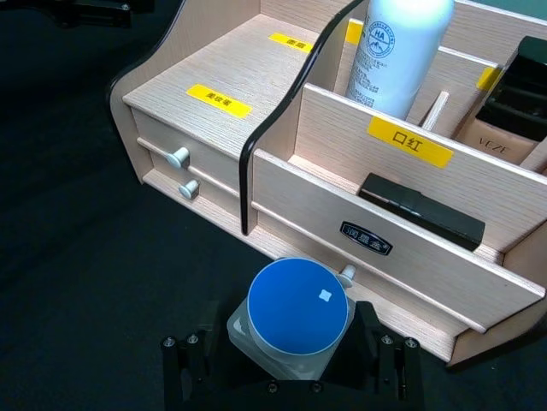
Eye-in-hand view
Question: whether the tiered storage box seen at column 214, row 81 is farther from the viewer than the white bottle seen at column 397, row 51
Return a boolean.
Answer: true

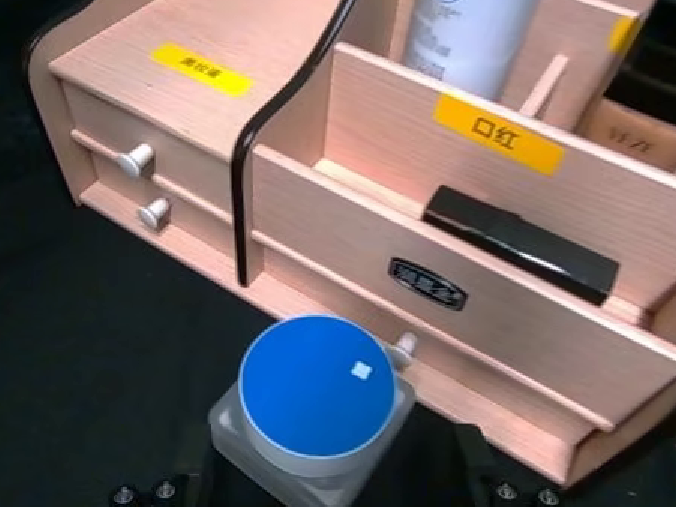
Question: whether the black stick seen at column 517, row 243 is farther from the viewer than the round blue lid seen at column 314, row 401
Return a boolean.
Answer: true

